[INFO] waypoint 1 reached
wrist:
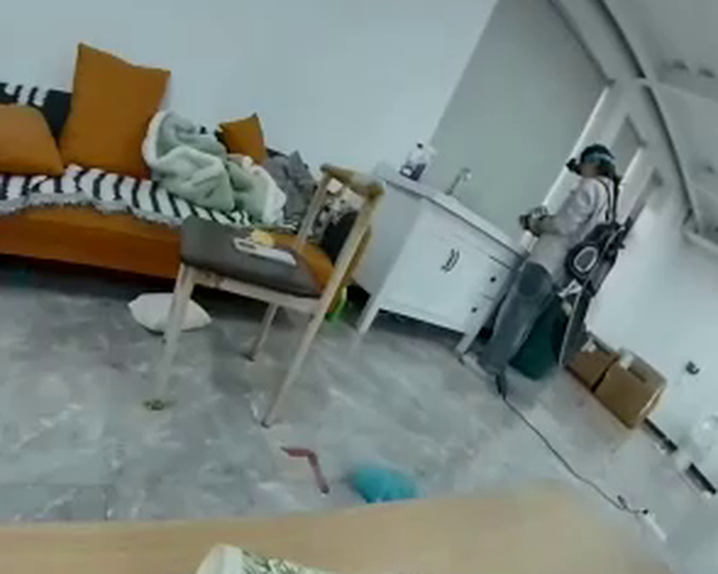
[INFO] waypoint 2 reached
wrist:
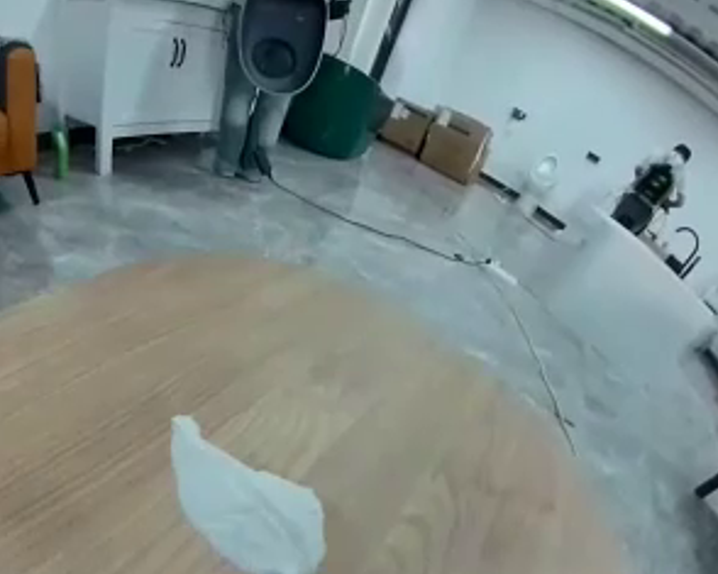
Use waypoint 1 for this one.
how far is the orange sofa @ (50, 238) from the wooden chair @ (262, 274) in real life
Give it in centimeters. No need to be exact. 71 cm
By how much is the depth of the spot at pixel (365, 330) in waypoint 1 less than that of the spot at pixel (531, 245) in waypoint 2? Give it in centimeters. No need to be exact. 131 cm
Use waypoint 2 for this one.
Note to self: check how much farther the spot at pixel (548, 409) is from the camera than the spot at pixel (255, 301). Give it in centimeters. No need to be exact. 95 cm
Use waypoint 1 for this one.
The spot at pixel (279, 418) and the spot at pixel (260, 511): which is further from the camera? the spot at pixel (279, 418)
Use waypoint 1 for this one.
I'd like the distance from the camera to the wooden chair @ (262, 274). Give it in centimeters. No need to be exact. 78 cm
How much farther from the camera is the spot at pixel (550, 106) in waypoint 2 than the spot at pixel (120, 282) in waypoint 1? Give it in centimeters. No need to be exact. 359 cm
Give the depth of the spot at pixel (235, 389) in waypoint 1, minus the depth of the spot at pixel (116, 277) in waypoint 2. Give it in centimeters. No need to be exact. 77 cm
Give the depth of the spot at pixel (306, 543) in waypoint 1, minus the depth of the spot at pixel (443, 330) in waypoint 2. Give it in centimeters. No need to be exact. -115 cm
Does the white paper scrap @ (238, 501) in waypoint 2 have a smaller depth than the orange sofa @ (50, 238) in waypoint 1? yes
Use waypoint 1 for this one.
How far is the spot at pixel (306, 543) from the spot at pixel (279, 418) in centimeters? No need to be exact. 85 cm
